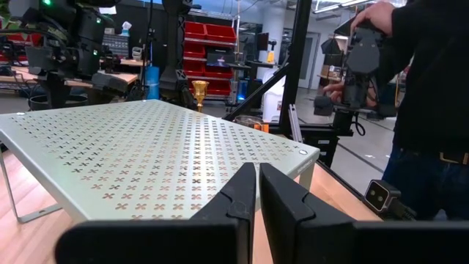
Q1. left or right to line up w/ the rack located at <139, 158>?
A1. left

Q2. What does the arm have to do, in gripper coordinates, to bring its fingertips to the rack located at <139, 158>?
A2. 9.7cm left, then 3.7cm down, then 9.4cm forward

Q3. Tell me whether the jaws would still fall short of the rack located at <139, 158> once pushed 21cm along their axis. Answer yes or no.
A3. no

